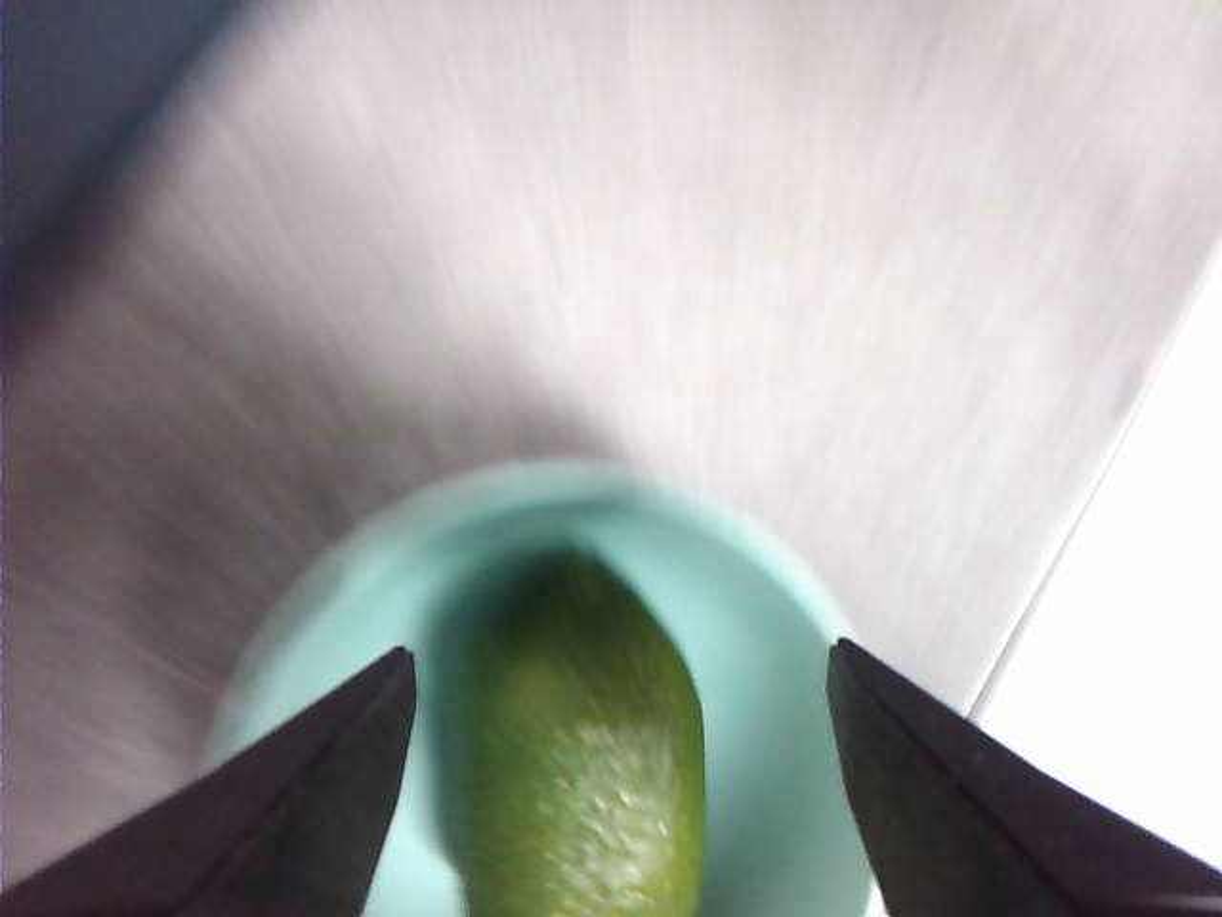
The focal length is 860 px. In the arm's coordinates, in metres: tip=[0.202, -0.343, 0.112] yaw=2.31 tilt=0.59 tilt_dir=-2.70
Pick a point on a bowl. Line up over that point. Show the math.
Bowl: at (764, 633)
Where the gripper would land: (589, 661)
Offset right in the image ≈ 0.039 m
Offset up in the image ≈ 0.005 m
Image right, in the arm's axes = (cos(yaw), sin(yaw)) = (cos(2.31), sin(2.31)) = (-0.674, 0.739)
Image up, in the arm's axes = (-sin(yaw), cos(yaw)) = (-0.739, -0.674)
Move = offset right × image right + offset up × image up = 0.039 × (-0.674, 0.739) + 0.005 × (-0.739, -0.674) = (-0.030, 0.025) m
Goal = tip + move = (0.202, -0.343) + (-0.030, 0.025) = (0.172, -0.318) m
Length of the move = √((-0.030)² + 0.025²) = 0.039 m
Lined up already (within 0.02 m)? 0.039 ≥ 0.02, so no
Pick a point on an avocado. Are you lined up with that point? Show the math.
Avocado: at (583, 767)
Where the gripper would land: (589, 661)
Offset right in the image ≈ -0.002 m
Offset up in the image ≈ -0.018 m
Image right, in the arm's axes = (cos(yaw), sin(yaw)) = (cos(2.31), sin(2.31)) = (-0.674, 0.739)
Image up, in the arm's axes = (-sin(yaw), cos(yaw)) = (-0.739, -0.674)
Move = offset right × image right + offset up × image up = -0.002 × (-0.674, 0.739) + (-0.018) × (-0.739, -0.674) = (0.015, 0.011) m
Goal = tip + move = (0.202, -0.343) + (0.015, 0.011) = (0.217, -0.332) m
Length of the move = √(0.015² + 0.011²) = 0.019 m
Lined up (within 0.02 m)? 0.019 < 0.02, so yes
